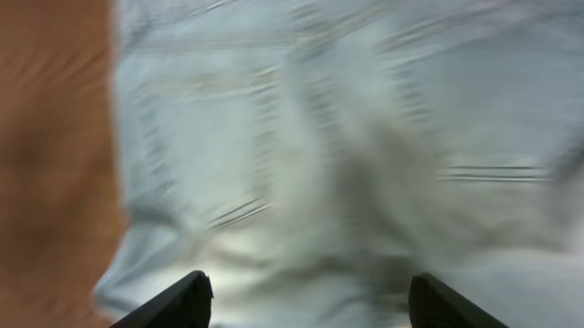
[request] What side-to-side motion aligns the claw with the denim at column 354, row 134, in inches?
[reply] 1.3 in right
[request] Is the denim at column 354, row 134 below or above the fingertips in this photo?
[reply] above
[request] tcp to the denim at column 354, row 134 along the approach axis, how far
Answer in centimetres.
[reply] ~16.7 cm
